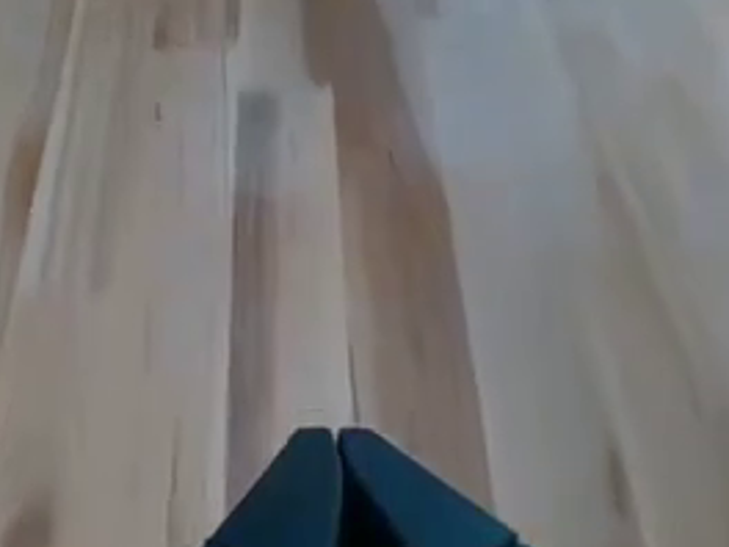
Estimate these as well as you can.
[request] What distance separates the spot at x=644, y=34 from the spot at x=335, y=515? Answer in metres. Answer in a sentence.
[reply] A string stretched from the spot at x=644, y=34 to the spot at x=335, y=515 would measure 0.42 m.
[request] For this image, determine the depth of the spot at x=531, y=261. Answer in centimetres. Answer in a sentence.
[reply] From the lens, the spot at x=531, y=261 is about 36 cm away.
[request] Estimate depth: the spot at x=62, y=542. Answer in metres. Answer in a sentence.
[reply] Measured from the camera, the spot at x=62, y=542 is 0.28 m away.
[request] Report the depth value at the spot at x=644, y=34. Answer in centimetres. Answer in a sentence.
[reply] The spot at x=644, y=34 appears at a camera distance of 45 cm.
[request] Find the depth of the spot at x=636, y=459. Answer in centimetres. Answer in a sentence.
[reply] Relative to the camera, the spot at x=636, y=459 sits at a depth of 31 cm.
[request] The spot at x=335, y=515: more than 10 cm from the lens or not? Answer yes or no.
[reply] no
